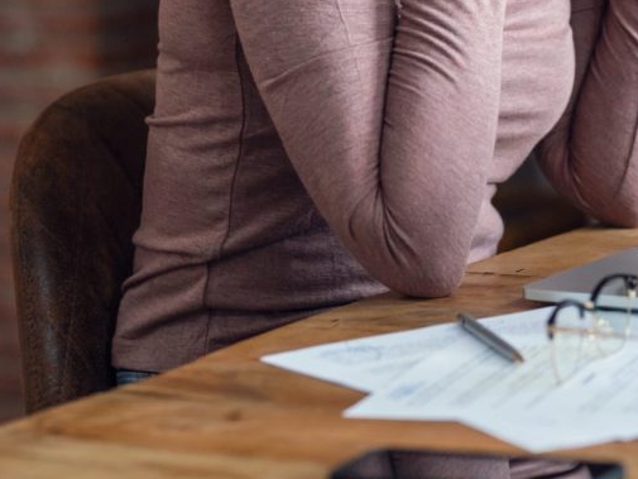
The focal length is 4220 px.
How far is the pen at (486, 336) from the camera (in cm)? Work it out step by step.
Edge pixels: (458, 316), (522, 363)
Physical size across the line of sight ≈ 4.2 cm
Size in pixels = √((522 − 458)² + (363 − 316)²) = 79 px
Distance = focal length × physical size / size in pixels = 4220 × 4.2 / 79 = 224.4 cm
